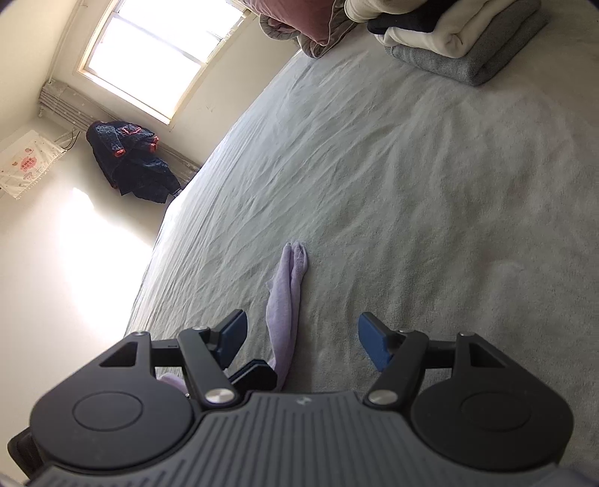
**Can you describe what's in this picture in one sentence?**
A black gripper with blue-tipped fingers is over a grey cloth surface with a strip of lilac fabric on it, with folded clothes at the far end and a bright window and a hanging dark garment in the background.

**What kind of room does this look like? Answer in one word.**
Bedroom

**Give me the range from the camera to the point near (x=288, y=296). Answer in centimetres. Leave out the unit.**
24.9

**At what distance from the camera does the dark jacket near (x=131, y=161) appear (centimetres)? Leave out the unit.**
218.3

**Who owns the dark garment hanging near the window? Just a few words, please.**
Can't tell from the photo.

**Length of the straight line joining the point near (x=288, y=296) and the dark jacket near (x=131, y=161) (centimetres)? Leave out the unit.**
265.1

